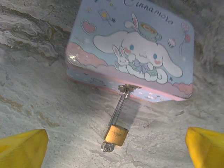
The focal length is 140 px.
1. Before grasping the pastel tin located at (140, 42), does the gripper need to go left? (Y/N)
N.
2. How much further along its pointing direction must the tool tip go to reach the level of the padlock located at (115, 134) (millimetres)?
Around 80mm.
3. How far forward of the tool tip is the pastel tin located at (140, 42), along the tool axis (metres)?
Around 0.115m.
